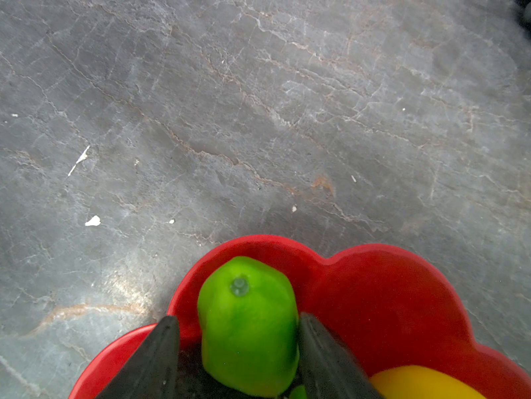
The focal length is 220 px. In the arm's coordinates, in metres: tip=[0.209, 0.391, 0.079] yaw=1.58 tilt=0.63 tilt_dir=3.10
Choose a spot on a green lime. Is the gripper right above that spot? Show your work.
Green lime: pixel (248, 328)
Spot straight below the gripper: (234, 325)
Offset right in the image ~ 0.005 m
Offset up in the image ~ 0.002 m
Image right, in the arm's axes = (cos(yaw), sin(yaw)) = (cos(1.58), sin(1.58)) = (-0.009, 1.000)
Image up, in the arm's axes = (-sin(yaw), cos(yaw)) = (-1.000, -0.009)
Move = offset right * image right + offset up * image up = 0.005 * (-0.009, 1.000) + 0.002 * (-1.000, -0.009) = (-0.002, 0.005) m
New position = tip + move = (0.209, 0.391) + (-0.002, 0.005) = (0.207, 0.396) m
Distance to move = sqrt((-0.002)**2 + 0.005**2) = 0.005 m
Lined up (within 0.02 m)? 0.005 < 0.02, so yes
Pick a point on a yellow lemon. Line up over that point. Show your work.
Yellow lemon: pixel (422, 383)
Spot straight below the gripper: (234, 325)
Offset right in the image ~ 0.094 m
Offset up in the image ~ -0.034 m
Image right, in the arm's axes = (cos(yaw), sin(yaw)) = (cos(1.58), sin(1.58)) = (-0.009, 1.000)
Image up, in the arm's axes = (-sin(yaw), cos(yaw)) = (-1.000, -0.009)
Move = offset right * image right + offset up * image up = 0.094 * (-0.009, 1.000) + (-0.034) * (-1.000, -0.009) = (0.033, 0.094) m
New position = tip + move = (0.209, 0.391) + (0.033, 0.094) = (0.242, 0.485) m
Distance to move = sqrt(0.033**2 + 0.094**2) = 0.100 m
Already lined up (within 0.02 m)? 0.100 >= 0.02, so no
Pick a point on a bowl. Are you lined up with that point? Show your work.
Bowl: pixel (390, 276)
Spot straight below the gripper: (234, 325)
Offset right in the image ~ 0.089 m
Offset up in the image ~ 0.013 m
Image right, in the arm's axes = (cos(yaw), sin(yaw)) = (cos(1.58), sin(1.58)) = (-0.009, 1.000)
Image up, in the arm's axes = (-sin(yaw), cos(yaw)) = (-1.000, -0.009)
Move = offset right * image right + offset up * image up = 0.089 * (-0.009, 1.000) + 0.013 * (-1.000, -0.009) = (-0.014, 0.089) m
New position = tip + move = (0.209, 0.391) + (-0.014, 0.089) = (0.195, 0.480) m
Distance to move = sqrt((-0.014)**2 + 0.089**2) = 0.090 m
Lined up (within 0.02 m)? 0.090 >= 0.02, so no
